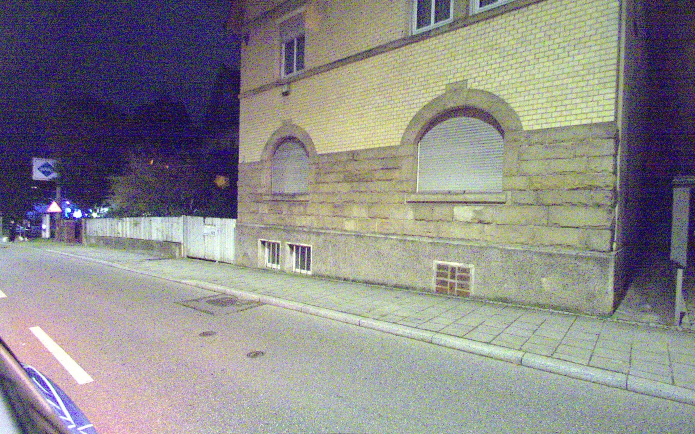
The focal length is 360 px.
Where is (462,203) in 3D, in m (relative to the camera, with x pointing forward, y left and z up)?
(6.37, -2.11, 0.21)

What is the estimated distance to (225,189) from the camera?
27.2 metres

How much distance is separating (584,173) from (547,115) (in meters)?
1.04

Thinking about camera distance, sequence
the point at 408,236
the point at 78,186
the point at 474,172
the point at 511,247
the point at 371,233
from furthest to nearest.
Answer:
the point at 78,186
the point at 371,233
the point at 408,236
the point at 474,172
the point at 511,247

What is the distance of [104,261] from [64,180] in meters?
21.4

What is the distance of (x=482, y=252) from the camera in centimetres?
603

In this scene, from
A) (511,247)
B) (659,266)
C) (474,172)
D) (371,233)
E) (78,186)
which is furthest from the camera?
(78,186)

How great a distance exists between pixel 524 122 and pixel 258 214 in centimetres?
712

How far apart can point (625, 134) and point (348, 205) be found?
4.93 m

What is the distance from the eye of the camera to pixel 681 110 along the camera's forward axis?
1646 centimetres

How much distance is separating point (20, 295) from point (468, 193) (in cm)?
903

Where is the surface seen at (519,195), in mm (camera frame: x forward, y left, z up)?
(5718, -2802, 317)

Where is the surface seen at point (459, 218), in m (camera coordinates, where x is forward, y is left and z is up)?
(6.36, -2.07, -0.05)

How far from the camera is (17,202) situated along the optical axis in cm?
3617

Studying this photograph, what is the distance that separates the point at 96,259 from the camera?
44.8ft

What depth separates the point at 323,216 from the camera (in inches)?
338

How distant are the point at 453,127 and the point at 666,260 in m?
7.36

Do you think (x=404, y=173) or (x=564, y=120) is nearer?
(x=564, y=120)

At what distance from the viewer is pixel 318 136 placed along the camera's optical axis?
8.69 metres

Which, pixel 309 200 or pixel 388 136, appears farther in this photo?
pixel 309 200

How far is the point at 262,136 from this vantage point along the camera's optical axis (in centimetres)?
1021

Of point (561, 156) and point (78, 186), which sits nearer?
point (561, 156)

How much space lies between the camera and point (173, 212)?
16.1m
